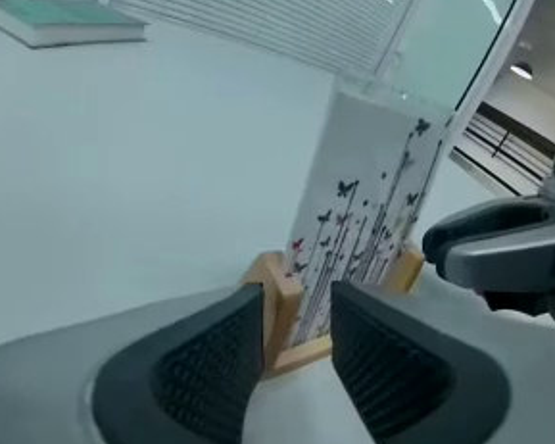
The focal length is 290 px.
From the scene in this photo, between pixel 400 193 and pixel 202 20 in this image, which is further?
pixel 202 20

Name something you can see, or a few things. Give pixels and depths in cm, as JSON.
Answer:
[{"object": "card stand", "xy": [367, 193], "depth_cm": 12.7}]

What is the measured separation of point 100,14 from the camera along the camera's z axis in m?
0.394

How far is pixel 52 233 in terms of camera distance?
15.5 centimetres

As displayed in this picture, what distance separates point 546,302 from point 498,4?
7.169ft

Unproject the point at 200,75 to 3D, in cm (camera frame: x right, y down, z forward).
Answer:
(-13.4, -23.6, 43.6)

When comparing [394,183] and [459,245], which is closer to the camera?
[394,183]

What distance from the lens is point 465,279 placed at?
0.148 m

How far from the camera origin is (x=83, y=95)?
10.43 inches

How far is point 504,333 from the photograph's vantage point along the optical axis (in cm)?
6.9

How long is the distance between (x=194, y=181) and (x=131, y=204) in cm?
6.0

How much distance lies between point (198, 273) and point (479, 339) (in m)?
0.151

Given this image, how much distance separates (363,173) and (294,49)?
993 millimetres

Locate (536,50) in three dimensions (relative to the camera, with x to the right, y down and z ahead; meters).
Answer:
(4.751, -2.848, 3.415)

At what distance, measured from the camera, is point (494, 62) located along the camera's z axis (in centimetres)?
140.4

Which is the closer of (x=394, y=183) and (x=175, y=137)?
(x=394, y=183)

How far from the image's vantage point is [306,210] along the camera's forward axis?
0.121 meters

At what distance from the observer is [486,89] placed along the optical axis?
1514 millimetres
